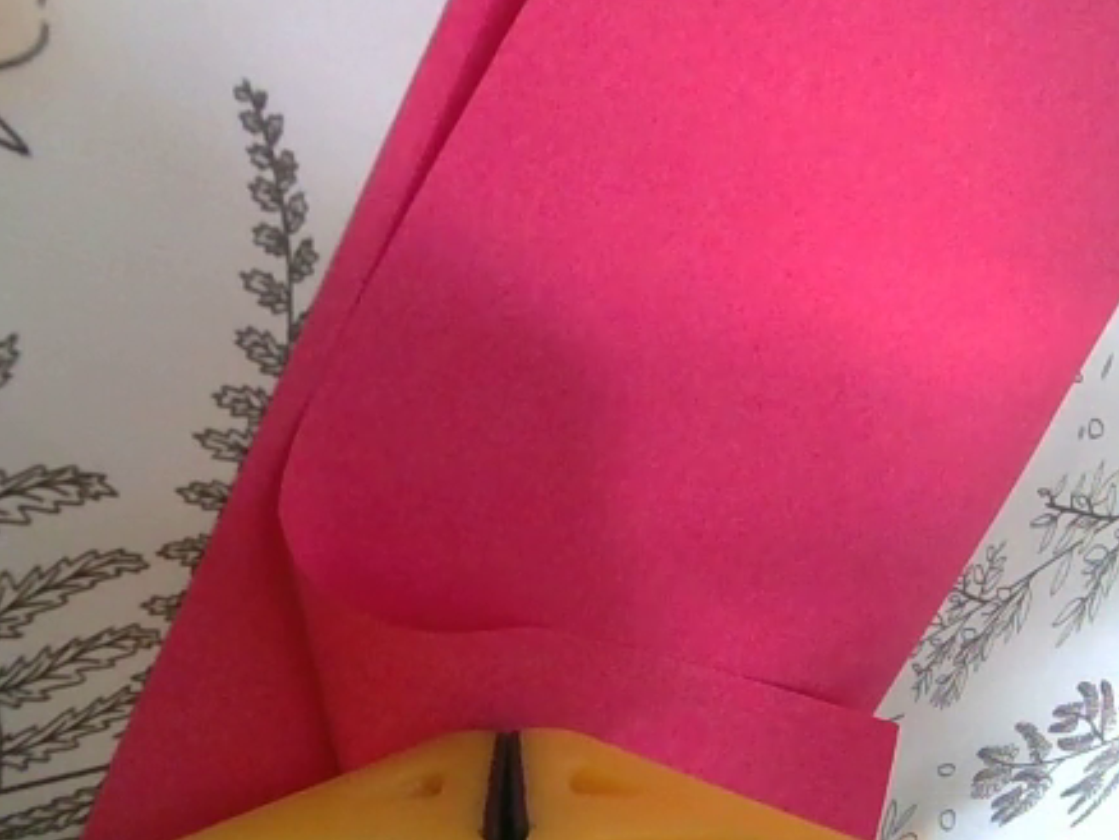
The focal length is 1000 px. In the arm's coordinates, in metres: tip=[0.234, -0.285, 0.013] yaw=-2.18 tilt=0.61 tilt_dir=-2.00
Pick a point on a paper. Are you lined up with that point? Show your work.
Paper: at (734, 254)
Spot straight below the gripper: (497, 764)
Offset right in the image: about 0.025 m
Offset up in the image: about 0.046 m
Image right, in the arm's axes = (cos(yaw), sin(yaw)) = (cos(-2.18), sin(-2.18)) = (-0.572, -0.820)
Image up, in the arm's axes = (-sin(yaw), cos(yaw)) = (0.820, -0.572)
Move = offset right * image right + offset up * image up = 0.025 * (-0.572, -0.820) + 0.046 * (0.820, -0.572) = (0.023, -0.047) m
Target = tip + move = (0.234, -0.285) + (0.023, -0.047) = (0.257, -0.332) m
Length of the move = sqrt(0.023^2 + (-0.047)^2) = 0.052 m
Lined up (within 0.02 m)? 0.052 >= 0.02, so no
